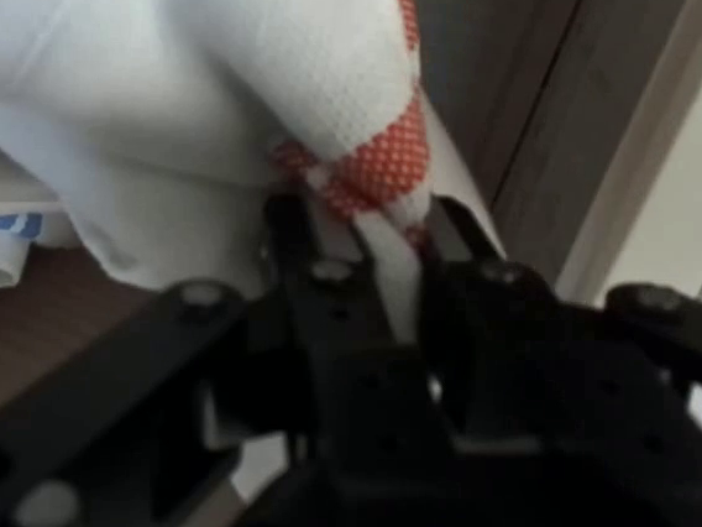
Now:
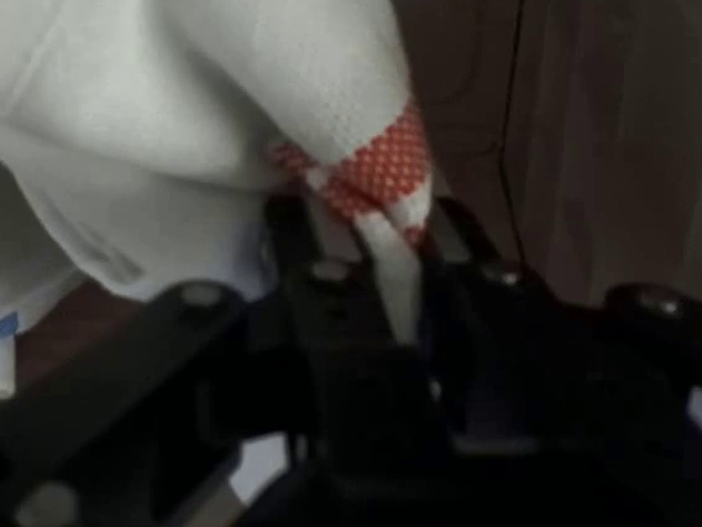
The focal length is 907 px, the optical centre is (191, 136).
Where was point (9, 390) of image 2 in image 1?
[13, 280]
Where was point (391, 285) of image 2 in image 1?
on the gripper
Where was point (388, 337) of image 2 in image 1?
on the gripper
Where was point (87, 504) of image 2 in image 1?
on the gripper
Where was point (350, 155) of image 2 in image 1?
moved
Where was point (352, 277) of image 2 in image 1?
on the gripper
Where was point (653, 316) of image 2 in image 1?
on the gripper
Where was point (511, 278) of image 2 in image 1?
on the gripper
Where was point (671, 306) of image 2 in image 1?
on the gripper
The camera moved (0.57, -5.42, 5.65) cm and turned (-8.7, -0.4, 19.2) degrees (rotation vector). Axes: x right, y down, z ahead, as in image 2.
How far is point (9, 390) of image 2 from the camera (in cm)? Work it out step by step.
In image 1: (13, 280)
Lens distortion: small
Corrected for the turn = (13, 280) rotated by (8.7, 0.4, -19.2) degrees = (56, 192)
Parallax in y = 192 - 390 = -198 px
Pixels from centre = 192 - 136 = 56 px
Depth = (focal length * move down - pixels from centre * move ahead) / parallax = (907 * (-5.42) - 56 * 5.65) / (-198) = (-4915.94 - 316.4) / (-198) = -5232.34 / (-198) = 26.4 cm
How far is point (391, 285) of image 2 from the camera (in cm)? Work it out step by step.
In image 1: it moves with the camera, so can't triangulate
Depth by eye ~ 14.6 cm
